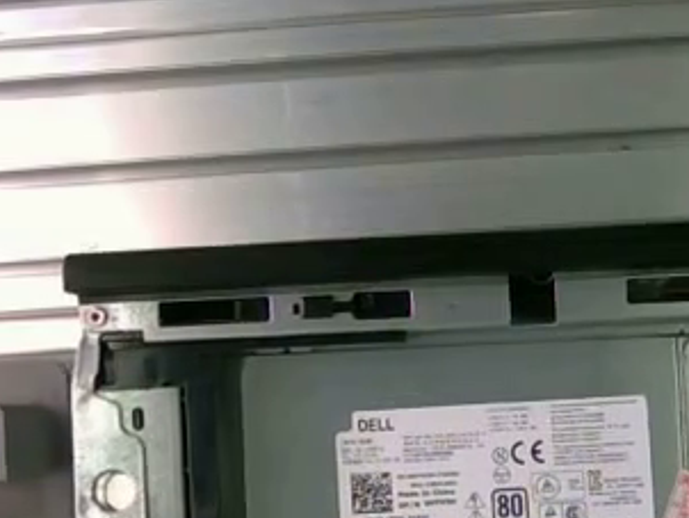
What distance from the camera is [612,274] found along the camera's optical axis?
213 millimetres

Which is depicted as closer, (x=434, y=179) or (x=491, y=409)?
(x=491, y=409)

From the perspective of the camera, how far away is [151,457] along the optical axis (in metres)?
0.212

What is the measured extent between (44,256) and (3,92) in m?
0.075

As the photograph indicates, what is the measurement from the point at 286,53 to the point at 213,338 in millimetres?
218

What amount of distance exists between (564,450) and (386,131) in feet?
0.694

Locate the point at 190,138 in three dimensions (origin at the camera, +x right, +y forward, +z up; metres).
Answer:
(-0.066, 0.405, 0.051)

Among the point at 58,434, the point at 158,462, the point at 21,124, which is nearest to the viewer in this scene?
the point at 158,462

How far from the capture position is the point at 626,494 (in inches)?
8.40

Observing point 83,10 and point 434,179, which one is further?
point 83,10

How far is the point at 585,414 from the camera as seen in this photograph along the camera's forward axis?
21.7 cm

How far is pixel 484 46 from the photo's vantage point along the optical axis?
40.1 centimetres

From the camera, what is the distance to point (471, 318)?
214 mm

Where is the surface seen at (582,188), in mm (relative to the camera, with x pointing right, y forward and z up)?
(102, 387, 30)

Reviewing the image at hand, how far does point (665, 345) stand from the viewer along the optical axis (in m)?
0.218

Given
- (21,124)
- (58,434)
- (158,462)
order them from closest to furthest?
(158,462)
(58,434)
(21,124)

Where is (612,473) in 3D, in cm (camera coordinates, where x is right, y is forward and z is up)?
(6.6, 21.4, -5.3)

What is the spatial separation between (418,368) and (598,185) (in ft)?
0.646

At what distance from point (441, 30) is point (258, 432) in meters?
0.238

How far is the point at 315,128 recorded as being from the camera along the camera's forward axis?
0.401 meters

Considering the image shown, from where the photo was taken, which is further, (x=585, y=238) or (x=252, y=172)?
(x=252, y=172)

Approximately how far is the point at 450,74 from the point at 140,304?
22.2 cm

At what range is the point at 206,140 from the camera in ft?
1.326
